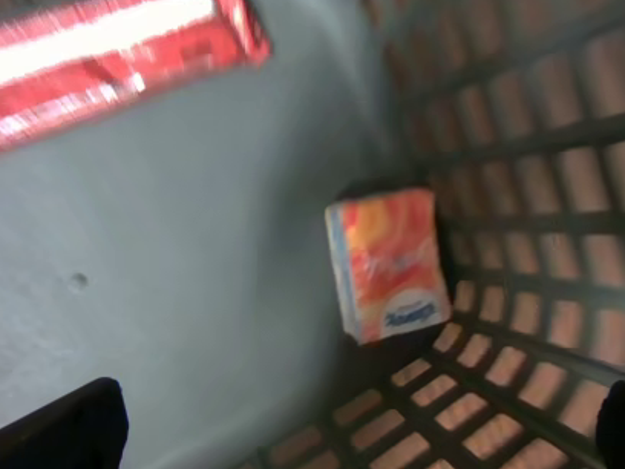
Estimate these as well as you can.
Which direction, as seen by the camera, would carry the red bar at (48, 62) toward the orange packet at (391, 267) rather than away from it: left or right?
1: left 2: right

2

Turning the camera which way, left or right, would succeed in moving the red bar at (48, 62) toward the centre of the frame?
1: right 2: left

2

